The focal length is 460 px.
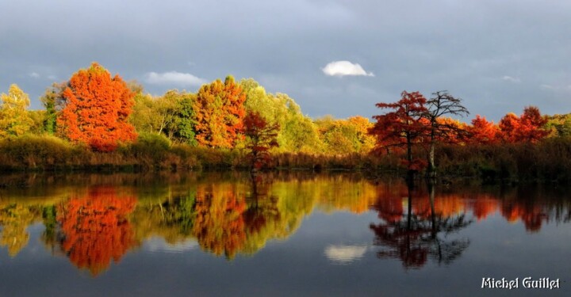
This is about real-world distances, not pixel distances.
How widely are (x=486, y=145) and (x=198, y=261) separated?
23779 mm

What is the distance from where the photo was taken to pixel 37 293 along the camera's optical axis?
17.7 feet

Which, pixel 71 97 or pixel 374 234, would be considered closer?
pixel 374 234

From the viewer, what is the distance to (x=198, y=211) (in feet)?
38.3

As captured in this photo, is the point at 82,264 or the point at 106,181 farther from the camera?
the point at 106,181

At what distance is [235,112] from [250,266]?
4002cm

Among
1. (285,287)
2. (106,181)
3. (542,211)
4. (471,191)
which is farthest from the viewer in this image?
(106,181)

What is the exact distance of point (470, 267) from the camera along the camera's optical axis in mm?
6492

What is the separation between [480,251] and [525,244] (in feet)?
3.37

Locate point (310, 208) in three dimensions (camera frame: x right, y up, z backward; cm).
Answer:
(68, -164, -1250)

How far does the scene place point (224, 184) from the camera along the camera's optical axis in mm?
21047

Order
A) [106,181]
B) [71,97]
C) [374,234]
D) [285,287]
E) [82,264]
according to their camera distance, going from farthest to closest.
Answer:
[71,97], [106,181], [374,234], [82,264], [285,287]

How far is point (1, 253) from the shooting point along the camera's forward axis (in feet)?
24.2

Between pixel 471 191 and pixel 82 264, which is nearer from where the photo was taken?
pixel 82 264

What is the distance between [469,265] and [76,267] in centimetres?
560

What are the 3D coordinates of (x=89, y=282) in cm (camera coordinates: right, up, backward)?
(-247, -169, -577)

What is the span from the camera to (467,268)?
6.41 meters

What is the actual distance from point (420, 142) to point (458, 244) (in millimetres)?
16850

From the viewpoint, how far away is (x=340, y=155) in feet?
121

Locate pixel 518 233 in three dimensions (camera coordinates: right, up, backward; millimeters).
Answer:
(4466, -1628, -8789)

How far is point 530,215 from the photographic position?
34.9ft

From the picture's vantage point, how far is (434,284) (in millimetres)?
5617

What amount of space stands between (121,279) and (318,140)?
53.9 metres
